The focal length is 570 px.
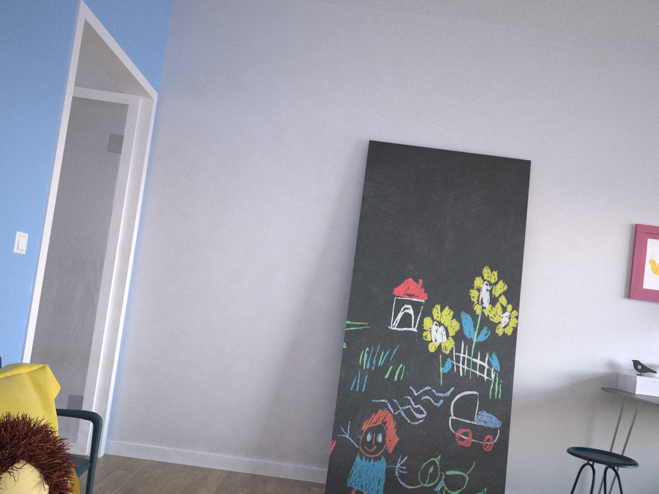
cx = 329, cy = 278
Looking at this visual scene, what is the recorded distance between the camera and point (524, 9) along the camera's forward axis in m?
3.12

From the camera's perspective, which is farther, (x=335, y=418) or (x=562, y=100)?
(x=562, y=100)

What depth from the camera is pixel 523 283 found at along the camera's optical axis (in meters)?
3.33

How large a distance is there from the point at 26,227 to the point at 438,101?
2.35 meters

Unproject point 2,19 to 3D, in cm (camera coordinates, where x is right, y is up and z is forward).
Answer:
(-108, 86, 189)

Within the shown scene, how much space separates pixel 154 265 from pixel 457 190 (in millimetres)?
1829

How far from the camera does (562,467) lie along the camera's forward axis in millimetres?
3271

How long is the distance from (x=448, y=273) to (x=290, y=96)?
141 centimetres

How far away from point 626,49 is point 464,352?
6.81 ft

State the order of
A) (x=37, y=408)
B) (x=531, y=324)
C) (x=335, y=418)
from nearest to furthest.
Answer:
(x=37, y=408)
(x=335, y=418)
(x=531, y=324)

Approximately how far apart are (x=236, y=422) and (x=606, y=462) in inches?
76.5

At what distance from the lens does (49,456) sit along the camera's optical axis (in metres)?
0.82

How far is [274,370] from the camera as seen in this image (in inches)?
131

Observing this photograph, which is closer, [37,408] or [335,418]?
[37,408]

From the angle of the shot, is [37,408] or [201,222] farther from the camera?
[201,222]

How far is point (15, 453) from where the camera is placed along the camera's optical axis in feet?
2.57

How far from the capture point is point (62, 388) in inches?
126

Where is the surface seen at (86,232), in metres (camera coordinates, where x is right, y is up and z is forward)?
(-1.39, 0.26, 3.25)

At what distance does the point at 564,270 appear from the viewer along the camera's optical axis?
334 centimetres

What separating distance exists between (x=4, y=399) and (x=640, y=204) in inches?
134

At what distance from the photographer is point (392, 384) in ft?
10.3

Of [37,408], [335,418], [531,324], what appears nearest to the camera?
[37,408]

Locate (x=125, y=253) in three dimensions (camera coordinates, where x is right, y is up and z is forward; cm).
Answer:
(-117, 14, 327)
